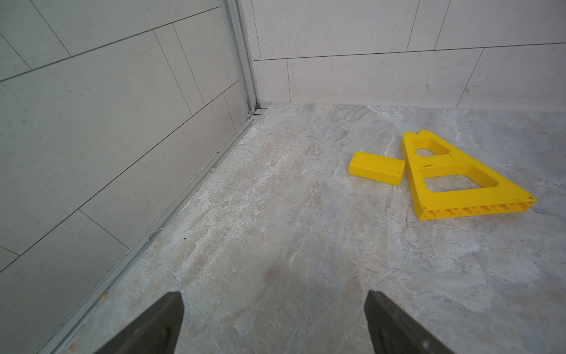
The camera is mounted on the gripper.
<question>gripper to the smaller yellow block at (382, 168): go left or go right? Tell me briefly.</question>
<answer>With the gripper as reference, the smaller yellow block at (382, 168) sits to the right.</answer>
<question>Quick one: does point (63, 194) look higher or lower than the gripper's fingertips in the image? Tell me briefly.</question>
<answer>Point (63, 194) is higher in the image.</answer>
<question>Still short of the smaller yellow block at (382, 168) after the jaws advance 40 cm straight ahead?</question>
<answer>no</answer>
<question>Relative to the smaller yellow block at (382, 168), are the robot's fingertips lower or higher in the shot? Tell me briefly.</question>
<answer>The robot's fingertips are lower in the shot.</answer>
